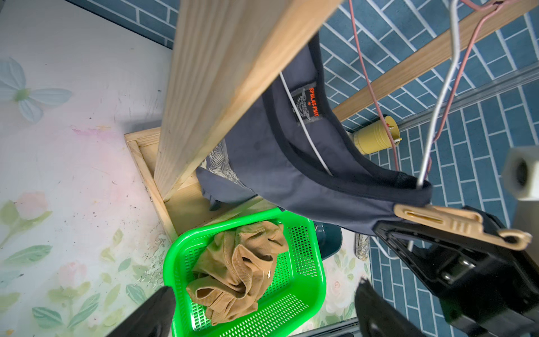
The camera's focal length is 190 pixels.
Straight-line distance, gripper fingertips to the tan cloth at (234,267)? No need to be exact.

32 cm

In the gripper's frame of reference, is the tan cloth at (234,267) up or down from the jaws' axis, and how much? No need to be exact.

24 cm down

